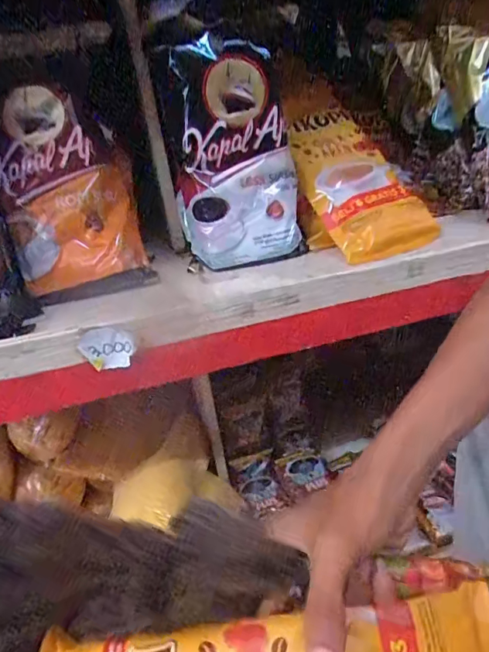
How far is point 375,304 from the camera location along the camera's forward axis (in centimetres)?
43.0

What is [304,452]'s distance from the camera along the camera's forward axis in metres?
0.750

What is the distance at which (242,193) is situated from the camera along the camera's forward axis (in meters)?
0.435

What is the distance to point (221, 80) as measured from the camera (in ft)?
1.308

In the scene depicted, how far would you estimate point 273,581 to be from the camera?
10.41 inches

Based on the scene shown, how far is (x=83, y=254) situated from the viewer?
418 millimetres

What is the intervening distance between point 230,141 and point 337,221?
12.9 centimetres

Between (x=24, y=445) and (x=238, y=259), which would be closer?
(x=238, y=259)

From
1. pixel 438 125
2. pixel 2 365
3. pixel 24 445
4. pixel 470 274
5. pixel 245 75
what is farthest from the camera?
pixel 24 445

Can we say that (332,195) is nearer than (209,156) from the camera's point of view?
No

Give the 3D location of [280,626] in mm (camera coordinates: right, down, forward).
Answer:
(19, 156, 246)

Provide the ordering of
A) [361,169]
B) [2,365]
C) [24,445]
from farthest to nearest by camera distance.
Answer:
1. [24,445]
2. [361,169]
3. [2,365]

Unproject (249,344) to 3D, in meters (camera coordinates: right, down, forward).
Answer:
(0.004, 0.016, 0.407)

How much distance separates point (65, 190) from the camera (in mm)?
413

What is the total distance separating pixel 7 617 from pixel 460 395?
286 mm

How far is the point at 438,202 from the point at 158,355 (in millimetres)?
384

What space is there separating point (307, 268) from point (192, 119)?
0.166 m

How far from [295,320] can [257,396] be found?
0.318 meters

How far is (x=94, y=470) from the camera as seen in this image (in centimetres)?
68.9

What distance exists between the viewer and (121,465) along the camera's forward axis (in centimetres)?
69.6

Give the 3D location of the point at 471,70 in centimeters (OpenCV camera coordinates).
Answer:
(24.0, -27.0, 49.9)

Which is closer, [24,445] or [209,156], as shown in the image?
[209,156]
